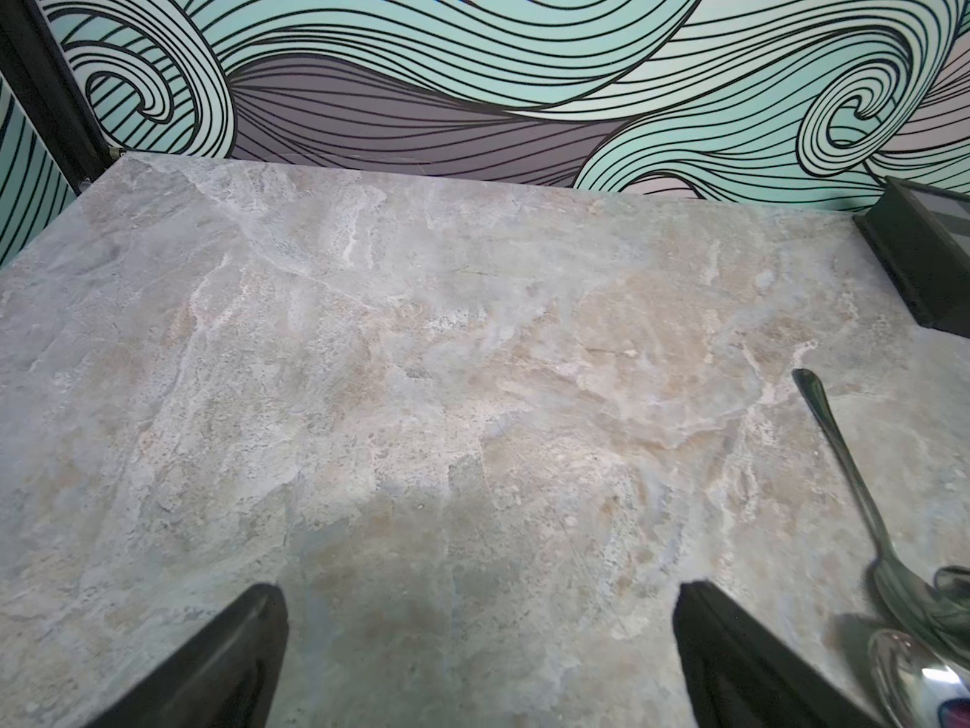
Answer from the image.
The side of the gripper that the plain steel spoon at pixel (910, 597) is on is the right.
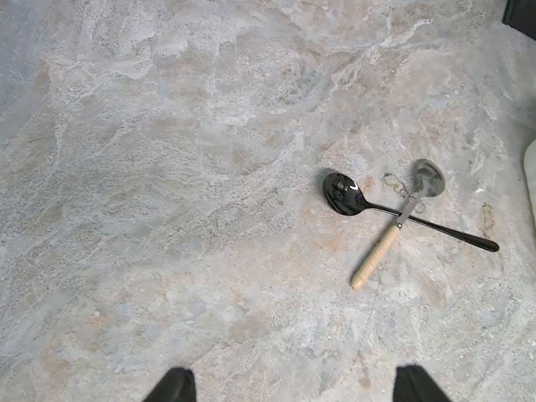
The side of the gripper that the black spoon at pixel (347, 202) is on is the right.
